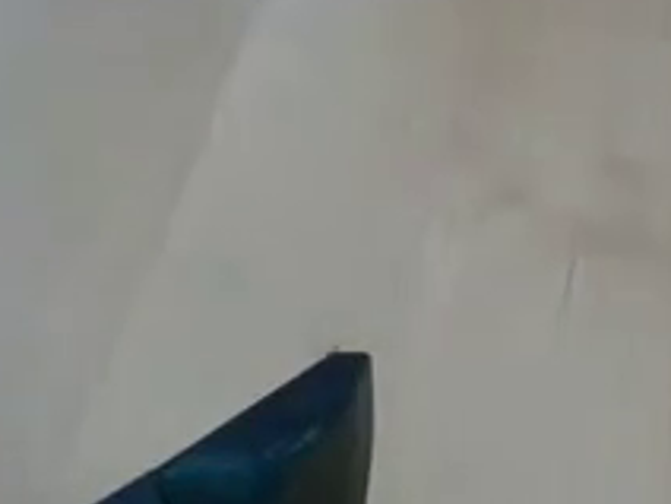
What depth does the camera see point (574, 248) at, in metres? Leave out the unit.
0.174
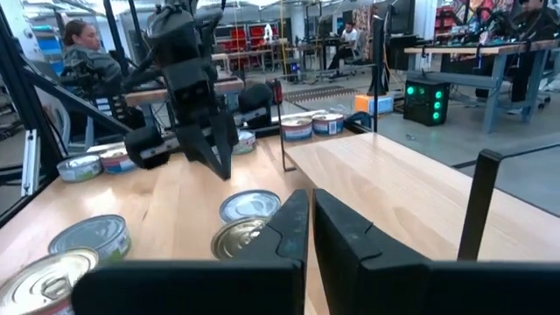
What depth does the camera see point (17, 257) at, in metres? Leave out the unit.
0.378
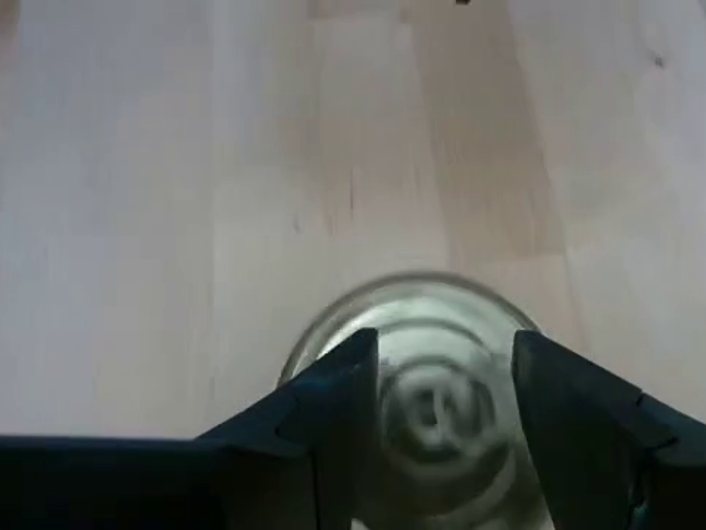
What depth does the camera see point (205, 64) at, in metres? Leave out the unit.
0.224
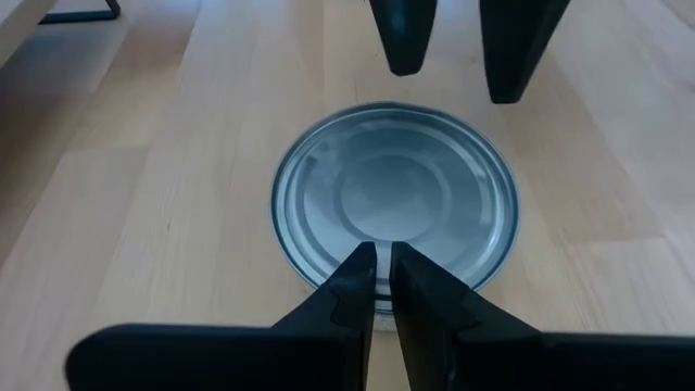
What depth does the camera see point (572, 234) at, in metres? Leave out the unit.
0.122
